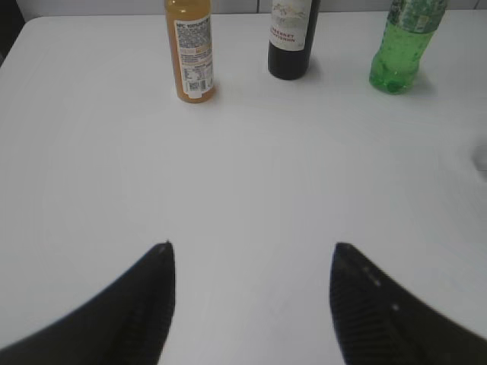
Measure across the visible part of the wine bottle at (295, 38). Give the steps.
Real size ~ 5.6 cm
Opposite edges: (270, 37), (312, 40)
Size in the image = sqrt((312 - 270)**2 + (40 - 37)**2) = 42 px
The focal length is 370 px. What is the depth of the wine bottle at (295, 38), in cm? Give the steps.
Depth = focal length * real size / size in the image = 370 * 5.6 / 42 = 49.3 cm
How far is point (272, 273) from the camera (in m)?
0.356
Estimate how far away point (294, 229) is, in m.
0.387
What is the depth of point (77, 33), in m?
0.605
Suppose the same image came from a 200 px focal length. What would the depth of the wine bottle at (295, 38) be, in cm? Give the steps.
Depth = focal length * real size / size in the image = 200 * 5.6 / 42 = 26.7 cm
